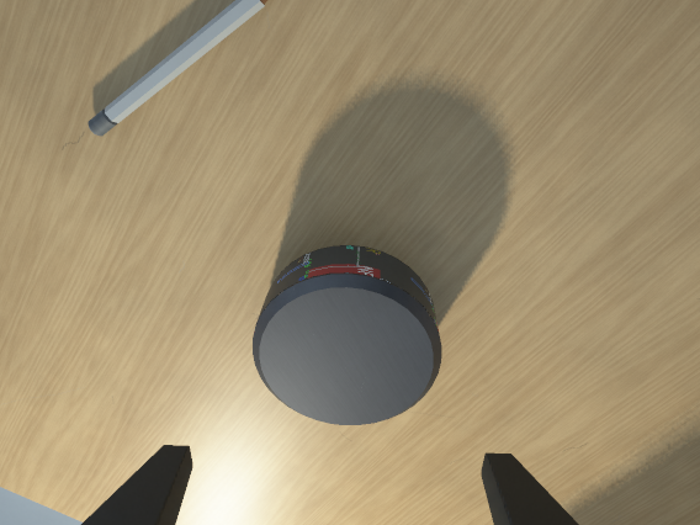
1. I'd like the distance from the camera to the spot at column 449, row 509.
314 millimetres
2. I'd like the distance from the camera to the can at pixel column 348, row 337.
212 millimetres
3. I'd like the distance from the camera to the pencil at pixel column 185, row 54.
188 millimetres
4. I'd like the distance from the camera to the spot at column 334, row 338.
212 millimetres
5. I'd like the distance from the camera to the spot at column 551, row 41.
188 millimetres
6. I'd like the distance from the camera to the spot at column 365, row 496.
312 millimetres
